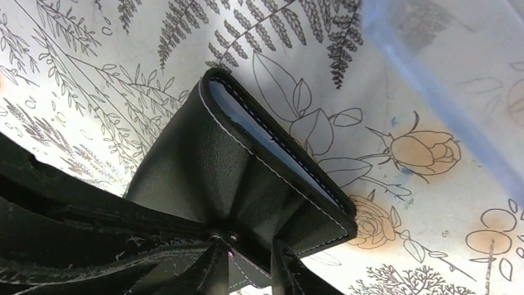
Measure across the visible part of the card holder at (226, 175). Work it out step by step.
True size ≈ 7.8 cm
Edge pixels: (165, 127), (330, 245)
Apparent size = √((330 - 165)² + (245 - 127)²) = 203 px
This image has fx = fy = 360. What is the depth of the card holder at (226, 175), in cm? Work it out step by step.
Depth = focal length × true size / apparent size = 360 × 7.8 / 203 = 13.8 cm
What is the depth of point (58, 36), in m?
0.150
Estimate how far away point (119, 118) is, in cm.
16.6
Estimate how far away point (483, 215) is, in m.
0.111
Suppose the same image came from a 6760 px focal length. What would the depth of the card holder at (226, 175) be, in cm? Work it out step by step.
Depth = focal length × true size / apparent size = 6760 × 7.8 / 203 = 259.7 cm
